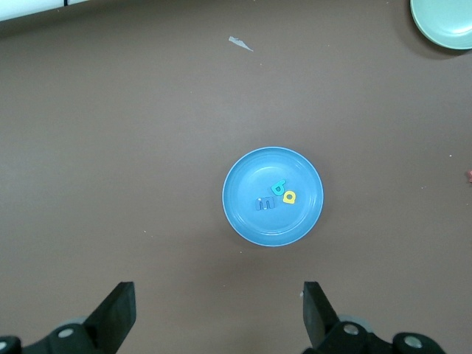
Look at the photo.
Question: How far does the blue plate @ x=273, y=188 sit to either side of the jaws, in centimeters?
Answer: It comes to 7.9 cm right.

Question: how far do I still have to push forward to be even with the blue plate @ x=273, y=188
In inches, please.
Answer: Something like 16.1 in.

